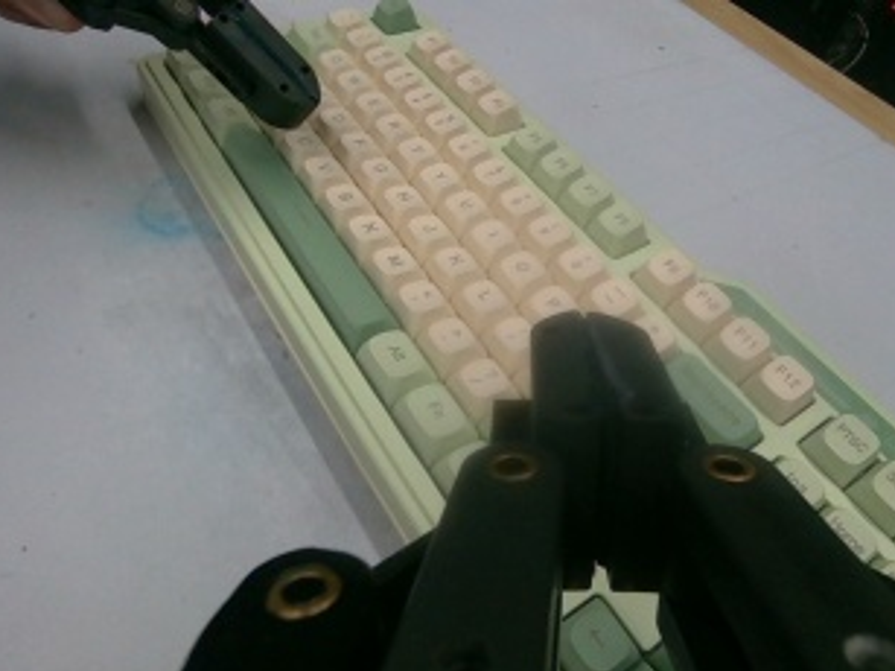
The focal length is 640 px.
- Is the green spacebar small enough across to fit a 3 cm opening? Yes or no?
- Yes.
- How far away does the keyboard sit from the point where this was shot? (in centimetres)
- 23 cm.
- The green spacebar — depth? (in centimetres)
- 20 cm.
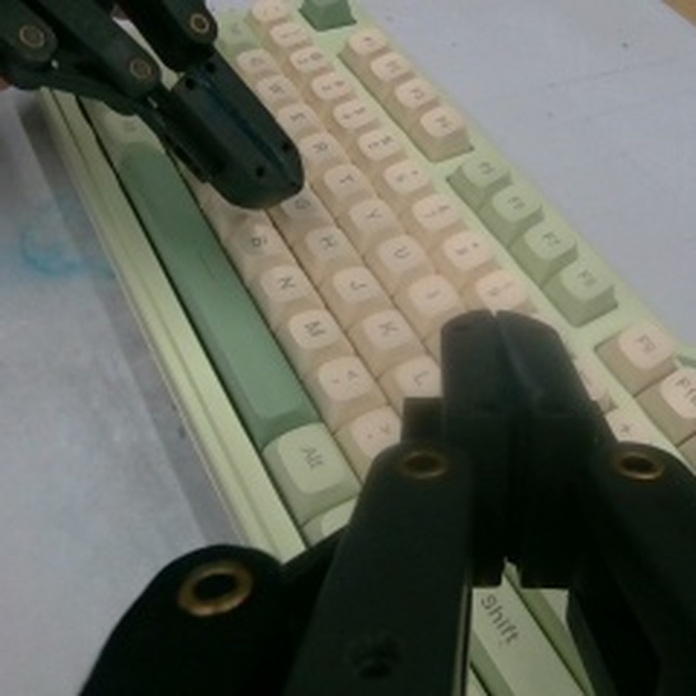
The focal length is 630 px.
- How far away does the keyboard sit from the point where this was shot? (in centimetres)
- 19 cm.
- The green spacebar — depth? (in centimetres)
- 17 cm.
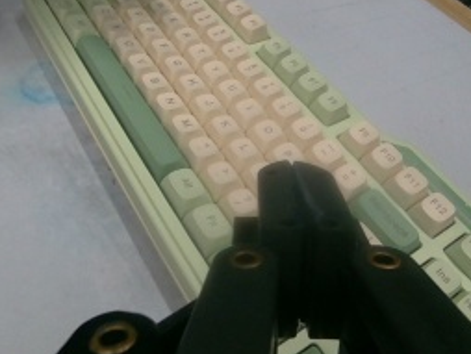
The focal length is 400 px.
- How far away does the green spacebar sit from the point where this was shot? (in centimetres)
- 21 cm.
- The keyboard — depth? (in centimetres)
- 23 cm.
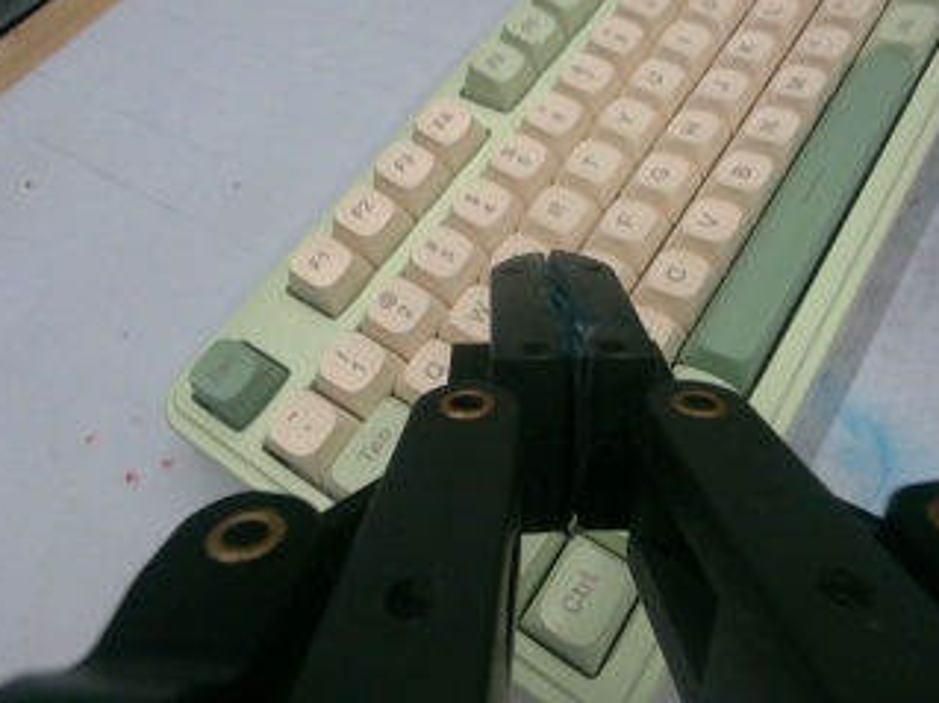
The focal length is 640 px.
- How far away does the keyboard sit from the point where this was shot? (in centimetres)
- 18 cm.
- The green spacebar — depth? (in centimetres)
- 15 cm.
